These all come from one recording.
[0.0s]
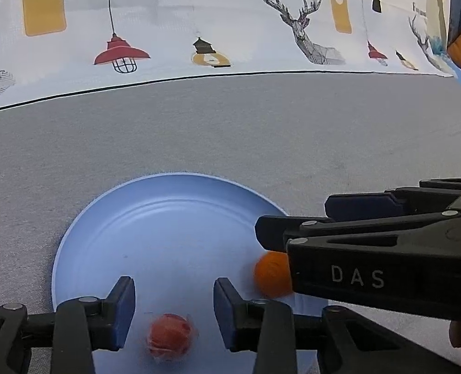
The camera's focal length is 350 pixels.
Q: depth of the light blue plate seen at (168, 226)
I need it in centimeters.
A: 27.8 centimetres
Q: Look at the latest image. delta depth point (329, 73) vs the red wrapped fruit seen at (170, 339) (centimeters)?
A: 42.1 centimetres
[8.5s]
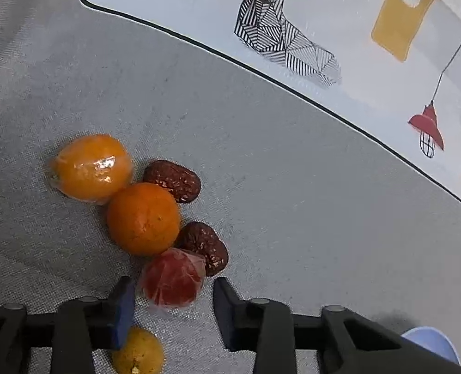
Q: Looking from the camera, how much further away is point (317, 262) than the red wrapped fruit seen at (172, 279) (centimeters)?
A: 8.1 centimetres
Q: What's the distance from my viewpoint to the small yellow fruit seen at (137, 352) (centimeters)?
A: 14.3 centimetres
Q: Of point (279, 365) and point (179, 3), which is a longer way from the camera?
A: point (179, 3)
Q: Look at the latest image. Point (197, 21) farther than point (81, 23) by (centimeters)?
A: 5.6 centimetres
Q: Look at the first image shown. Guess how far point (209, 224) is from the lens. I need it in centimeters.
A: 29.0 centimetres
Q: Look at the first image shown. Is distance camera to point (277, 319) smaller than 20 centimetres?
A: yes
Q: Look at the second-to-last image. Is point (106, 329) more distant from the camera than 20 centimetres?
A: no
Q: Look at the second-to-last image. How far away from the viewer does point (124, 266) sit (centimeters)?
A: 24.4 centimetres
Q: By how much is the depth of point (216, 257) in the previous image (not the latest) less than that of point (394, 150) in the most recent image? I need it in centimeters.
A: 8.2 centimetres
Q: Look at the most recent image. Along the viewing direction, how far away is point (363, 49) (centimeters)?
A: 35.3 centimetres
